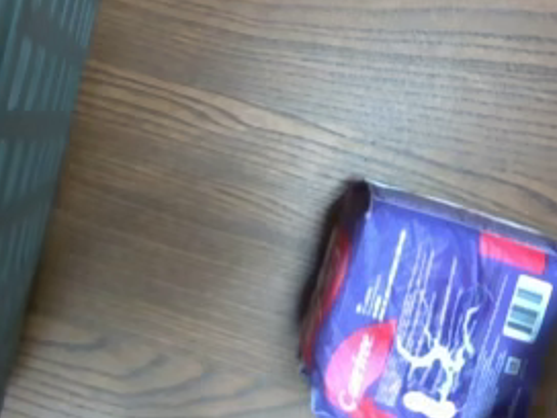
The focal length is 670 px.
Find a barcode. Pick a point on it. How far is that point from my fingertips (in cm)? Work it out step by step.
Where the fingertips would meet: pixel (196, 357), depth ≈ 9.5 cm
Barcode: pixel (531, 300), depth ≈ 34.7 cm
Forward = object depth - fingertip depth = 34.7 - 9.5 = 25.2 cm
Right of the fingertips ≈ 17.3 cm
Down from the fingertips ≈ 6.0 cm
Straight-line distance = sqrt(forward^2 + right^2 + down^2) = sqrt(25.2^2 + 17.3^2 + 6.0^2) = 31.2 cm
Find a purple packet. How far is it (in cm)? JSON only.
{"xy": [443, 281], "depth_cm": 34.7}
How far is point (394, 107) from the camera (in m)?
0.41
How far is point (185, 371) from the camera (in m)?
0.41
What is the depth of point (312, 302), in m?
0.38
